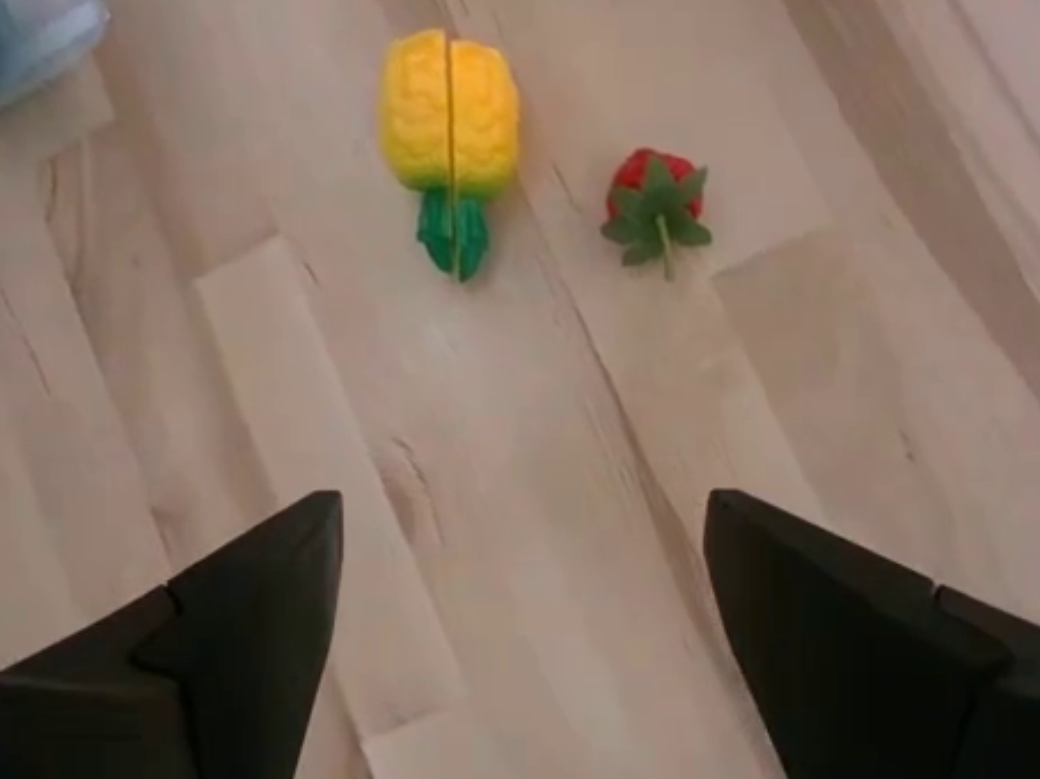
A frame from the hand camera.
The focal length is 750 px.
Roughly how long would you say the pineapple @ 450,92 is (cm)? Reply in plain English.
I make the pineapple @ 450,92 about 7.5 cm.
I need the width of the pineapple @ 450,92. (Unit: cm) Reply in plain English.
Just about 4.4 cm.
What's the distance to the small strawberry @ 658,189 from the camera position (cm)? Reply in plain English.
The depth is 23.9 cm.
